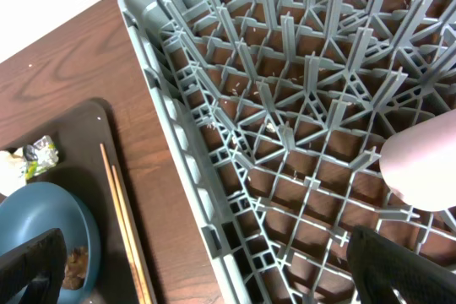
The arm's lateral step to align the jaws with the bowl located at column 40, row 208 is 0.26 metres left.
The forward offset of the bowl from the gripper's fingertips along the gripper's axis is 0.28 metres.
